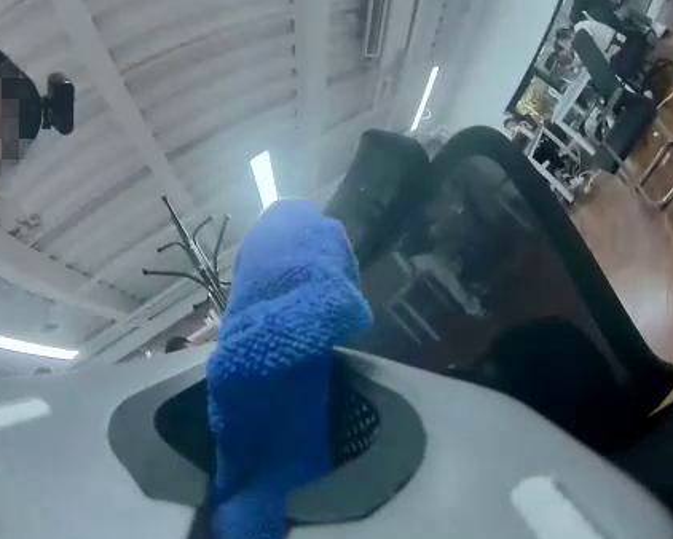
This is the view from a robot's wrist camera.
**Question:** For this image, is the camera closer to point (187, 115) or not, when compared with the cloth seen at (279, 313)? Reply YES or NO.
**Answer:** NO

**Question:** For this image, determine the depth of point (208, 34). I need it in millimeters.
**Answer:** approximately 1015 mm

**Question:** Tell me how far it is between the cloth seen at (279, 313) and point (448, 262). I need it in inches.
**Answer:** approximately 14.9 in

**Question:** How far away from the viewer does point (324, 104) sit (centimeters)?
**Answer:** approximately 217.1 cm

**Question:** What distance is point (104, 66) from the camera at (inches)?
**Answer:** approximately 23.8 in

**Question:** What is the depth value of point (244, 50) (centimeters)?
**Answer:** approximately 130.9 cm

